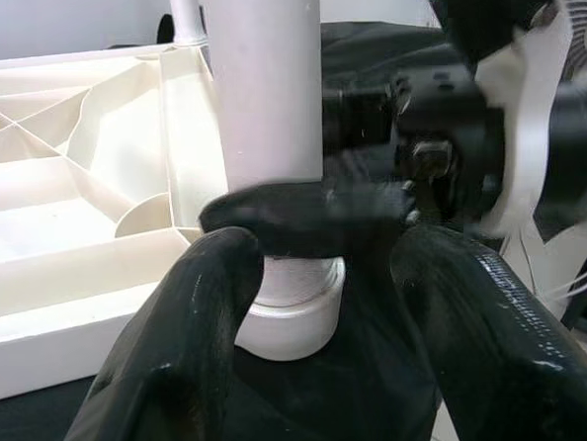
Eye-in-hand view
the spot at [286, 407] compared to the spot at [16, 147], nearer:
the spot at [286, 407]
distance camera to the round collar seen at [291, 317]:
154 millimetres
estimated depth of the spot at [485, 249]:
73 millimetres
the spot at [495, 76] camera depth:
117 millimetres
